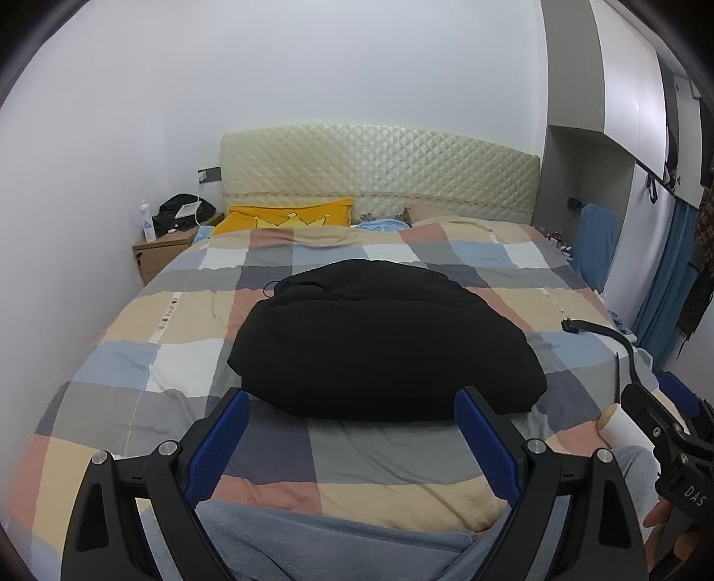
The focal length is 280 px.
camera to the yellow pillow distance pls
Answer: 115.3 cm
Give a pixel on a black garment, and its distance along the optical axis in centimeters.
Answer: (384, 344), 39.0 cm
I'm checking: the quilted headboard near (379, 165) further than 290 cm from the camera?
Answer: no
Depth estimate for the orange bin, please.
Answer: No orange bin in view, so I can't say.
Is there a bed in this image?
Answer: yes
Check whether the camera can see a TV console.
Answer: no
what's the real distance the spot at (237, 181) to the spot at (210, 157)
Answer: 29.1 cm
